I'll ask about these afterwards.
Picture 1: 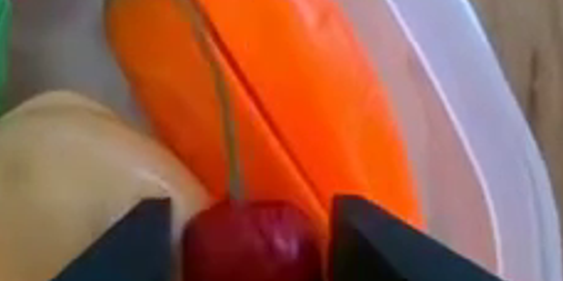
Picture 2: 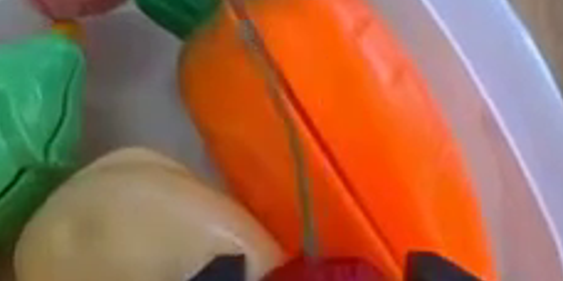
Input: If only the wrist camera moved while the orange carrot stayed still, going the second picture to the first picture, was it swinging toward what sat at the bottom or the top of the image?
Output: the bottom
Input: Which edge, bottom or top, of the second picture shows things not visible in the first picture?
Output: top
